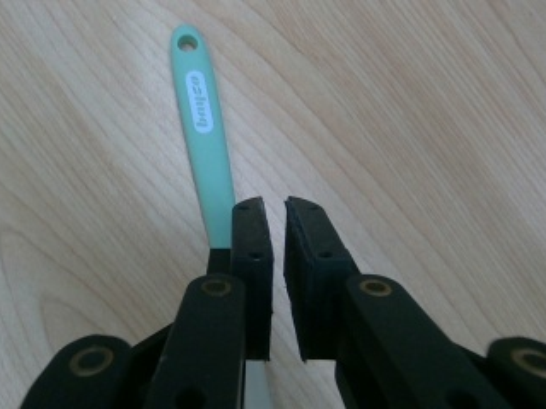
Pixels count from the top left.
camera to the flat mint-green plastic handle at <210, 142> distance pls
approximately 13.5 cm
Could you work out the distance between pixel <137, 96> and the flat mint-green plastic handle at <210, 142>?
approximately 3.4 cm
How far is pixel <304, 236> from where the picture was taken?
approximately 8.5 cm
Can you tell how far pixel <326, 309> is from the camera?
approximately 7.8 cm
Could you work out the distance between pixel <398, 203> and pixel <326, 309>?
approximately 8.6 cm
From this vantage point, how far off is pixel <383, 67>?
approximately 15.9 cm
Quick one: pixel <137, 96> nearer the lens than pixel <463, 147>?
yes
